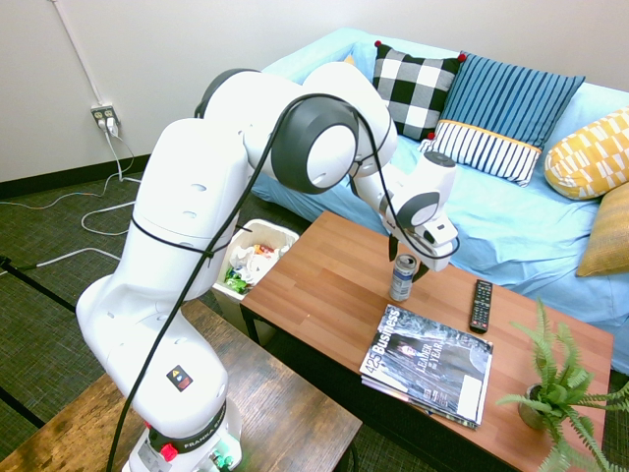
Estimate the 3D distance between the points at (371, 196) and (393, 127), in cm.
24.4
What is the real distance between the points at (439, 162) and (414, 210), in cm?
11.0
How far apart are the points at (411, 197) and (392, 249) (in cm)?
29.8
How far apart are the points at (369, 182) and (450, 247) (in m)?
0.241
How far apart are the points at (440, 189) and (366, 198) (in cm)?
14.9
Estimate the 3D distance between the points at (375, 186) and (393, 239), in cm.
25.4
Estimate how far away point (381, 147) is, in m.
0.545
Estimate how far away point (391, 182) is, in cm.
76.2
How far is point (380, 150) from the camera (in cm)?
54.8
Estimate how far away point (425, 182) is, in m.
0.749
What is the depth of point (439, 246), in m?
0.843
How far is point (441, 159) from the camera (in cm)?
76.0
